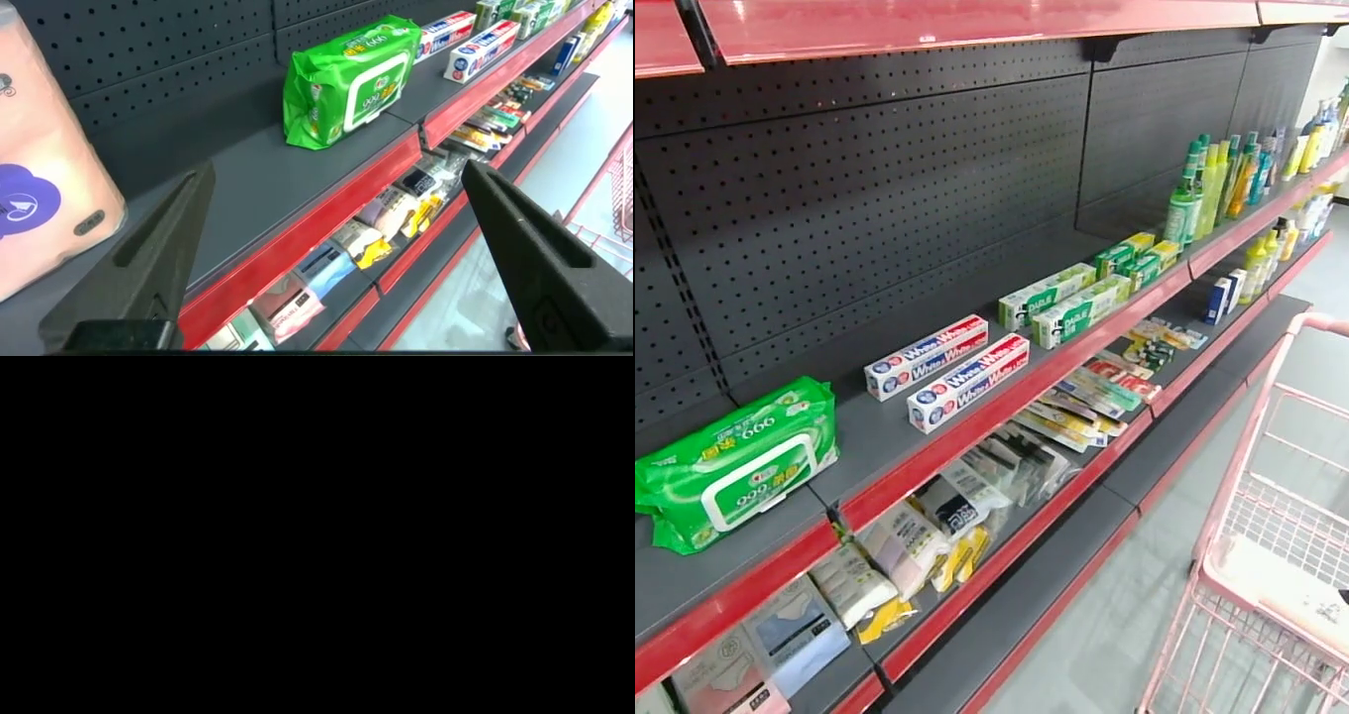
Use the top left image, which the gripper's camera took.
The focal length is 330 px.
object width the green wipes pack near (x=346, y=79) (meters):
0.11
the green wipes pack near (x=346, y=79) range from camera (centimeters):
35
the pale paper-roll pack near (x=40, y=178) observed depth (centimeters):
24
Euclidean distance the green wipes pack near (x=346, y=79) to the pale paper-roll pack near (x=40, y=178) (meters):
0.28
